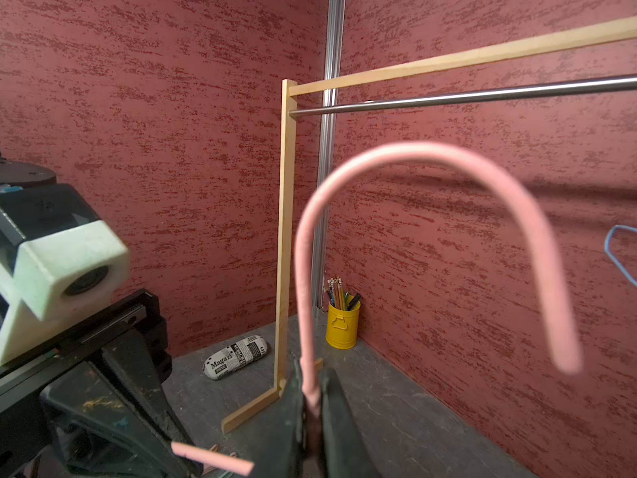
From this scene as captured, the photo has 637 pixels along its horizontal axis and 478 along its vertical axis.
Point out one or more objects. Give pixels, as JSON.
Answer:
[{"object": "hook", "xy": [427, 149]}]

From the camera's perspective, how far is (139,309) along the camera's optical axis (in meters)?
0.178

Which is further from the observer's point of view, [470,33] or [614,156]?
[470,33]

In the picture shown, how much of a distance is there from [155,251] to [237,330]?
13.47 inches

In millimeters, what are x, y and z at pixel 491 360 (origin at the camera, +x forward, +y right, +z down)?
(554, 346, 227)

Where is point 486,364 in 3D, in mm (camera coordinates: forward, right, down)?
(562, 342, 238)

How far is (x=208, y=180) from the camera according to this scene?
26.47 inches

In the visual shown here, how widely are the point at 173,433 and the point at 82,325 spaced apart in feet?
0.268

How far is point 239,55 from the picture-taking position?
646 millimetres

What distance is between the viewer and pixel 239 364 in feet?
2.154

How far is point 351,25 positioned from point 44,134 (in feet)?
2.467

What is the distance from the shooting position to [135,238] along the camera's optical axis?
0.606 metres

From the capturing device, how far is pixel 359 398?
622 mm

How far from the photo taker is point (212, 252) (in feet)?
2.380

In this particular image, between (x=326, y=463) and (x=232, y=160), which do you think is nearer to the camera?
(x=326, y=463)

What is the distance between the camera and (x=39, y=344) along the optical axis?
14.0cm

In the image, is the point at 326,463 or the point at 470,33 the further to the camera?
the point at 470,33

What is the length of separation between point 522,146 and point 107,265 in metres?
0.588
